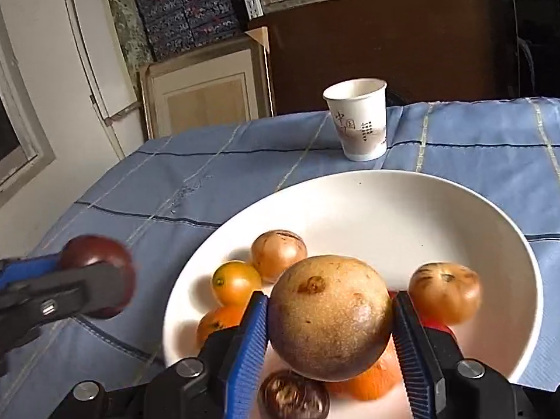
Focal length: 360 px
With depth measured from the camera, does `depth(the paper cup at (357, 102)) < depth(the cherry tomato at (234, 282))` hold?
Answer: no
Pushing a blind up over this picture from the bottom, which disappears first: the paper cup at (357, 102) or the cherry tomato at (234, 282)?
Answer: the cherry tomato
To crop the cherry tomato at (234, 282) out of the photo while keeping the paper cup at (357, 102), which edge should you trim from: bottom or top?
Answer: bottom
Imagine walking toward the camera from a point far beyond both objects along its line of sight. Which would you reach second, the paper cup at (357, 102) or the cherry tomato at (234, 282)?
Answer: the cherry tomato
